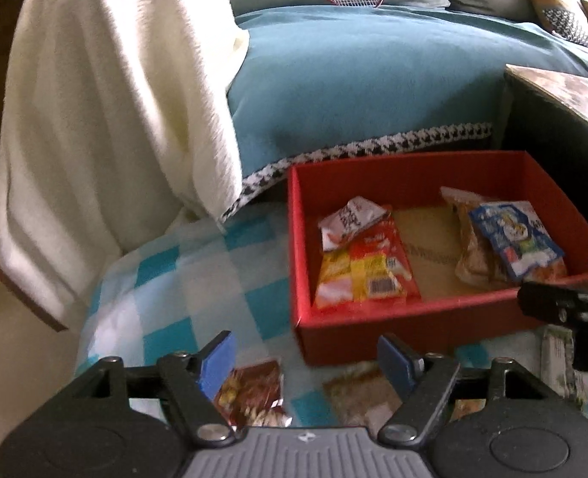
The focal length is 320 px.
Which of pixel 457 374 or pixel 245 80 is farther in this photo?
pixel 245 80

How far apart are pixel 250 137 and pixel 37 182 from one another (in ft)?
0.774

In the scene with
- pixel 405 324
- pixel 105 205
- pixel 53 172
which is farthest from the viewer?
pixel 105 205

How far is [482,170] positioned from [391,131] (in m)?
0.116

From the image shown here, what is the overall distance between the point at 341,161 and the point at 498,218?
170 mm

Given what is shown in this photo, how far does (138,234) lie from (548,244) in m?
0.447

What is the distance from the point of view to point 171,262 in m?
0.326

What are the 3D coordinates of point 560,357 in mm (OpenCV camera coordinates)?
(231, 98, 189)

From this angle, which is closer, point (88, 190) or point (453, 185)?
point (88, 190)

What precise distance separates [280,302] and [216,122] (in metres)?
0.167

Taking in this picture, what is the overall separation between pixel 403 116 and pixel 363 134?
0.171 feet

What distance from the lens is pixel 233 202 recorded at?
0.919 feet

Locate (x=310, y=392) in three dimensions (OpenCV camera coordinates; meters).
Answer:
(0.012, 0.119, 0.229)

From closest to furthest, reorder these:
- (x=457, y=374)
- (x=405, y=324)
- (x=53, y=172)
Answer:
(x=457, y=374)
(x=405, y=324)
(x=53, y=172)

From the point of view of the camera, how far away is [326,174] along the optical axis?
12.69 inches

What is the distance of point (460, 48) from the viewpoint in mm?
315

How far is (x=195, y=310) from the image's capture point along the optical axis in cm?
28.6

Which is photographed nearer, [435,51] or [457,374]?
[457,374]

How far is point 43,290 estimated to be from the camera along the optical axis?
0.318 metres

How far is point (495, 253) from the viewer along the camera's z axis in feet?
0.831

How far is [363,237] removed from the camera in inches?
11.45

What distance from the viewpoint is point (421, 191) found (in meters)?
0.329

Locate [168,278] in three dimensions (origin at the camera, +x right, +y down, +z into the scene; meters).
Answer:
(-0.131, 0.039, 0.311)
